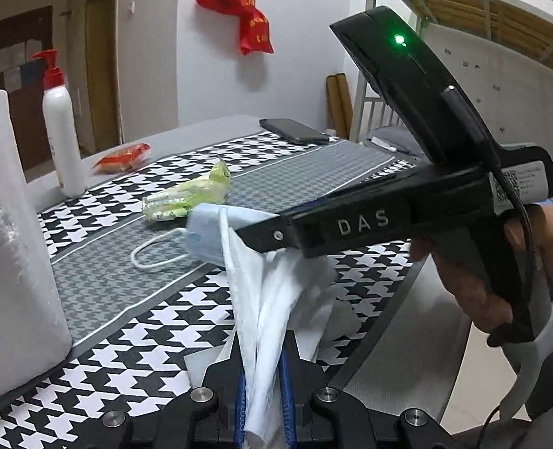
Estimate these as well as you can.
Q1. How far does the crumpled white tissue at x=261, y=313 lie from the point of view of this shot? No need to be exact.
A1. Roughly 4 in from the viewpoint.

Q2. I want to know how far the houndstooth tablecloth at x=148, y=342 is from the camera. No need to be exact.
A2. Approximately 6 in.

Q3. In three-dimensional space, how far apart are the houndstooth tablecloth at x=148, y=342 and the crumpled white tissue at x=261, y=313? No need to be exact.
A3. Straight line: 4 in.

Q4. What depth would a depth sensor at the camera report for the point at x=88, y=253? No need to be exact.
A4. Roughly 8 in.

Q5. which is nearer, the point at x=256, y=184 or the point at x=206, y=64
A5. The point at x=256, y=184 is closer.

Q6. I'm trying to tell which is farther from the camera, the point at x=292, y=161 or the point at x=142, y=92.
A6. It would be the point at x=142, y=92.

